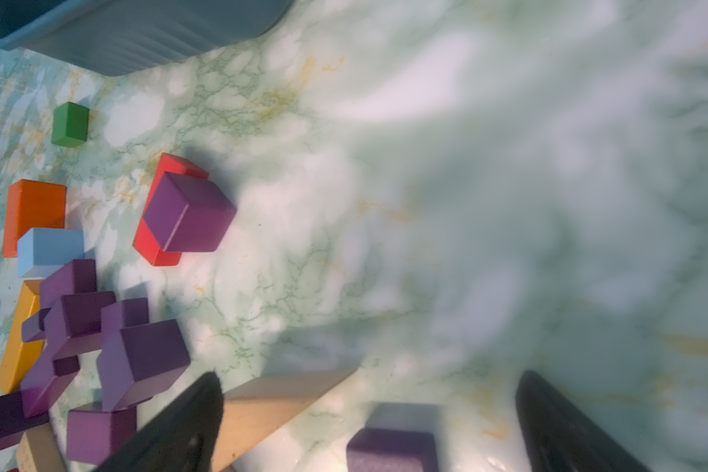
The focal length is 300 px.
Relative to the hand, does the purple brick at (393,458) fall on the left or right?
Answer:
right
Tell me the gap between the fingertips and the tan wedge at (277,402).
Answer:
about 1.5 in
